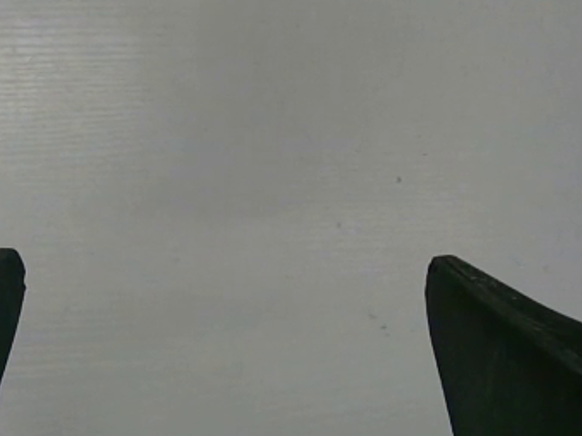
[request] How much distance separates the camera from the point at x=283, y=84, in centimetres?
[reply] about 32.6cm
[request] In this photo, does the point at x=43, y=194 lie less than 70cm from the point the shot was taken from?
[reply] yes
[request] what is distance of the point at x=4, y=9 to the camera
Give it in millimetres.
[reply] about 292mm
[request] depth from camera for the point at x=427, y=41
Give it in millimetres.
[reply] about 349mm
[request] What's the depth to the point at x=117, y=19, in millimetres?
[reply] about 306mm
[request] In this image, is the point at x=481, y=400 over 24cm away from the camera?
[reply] no
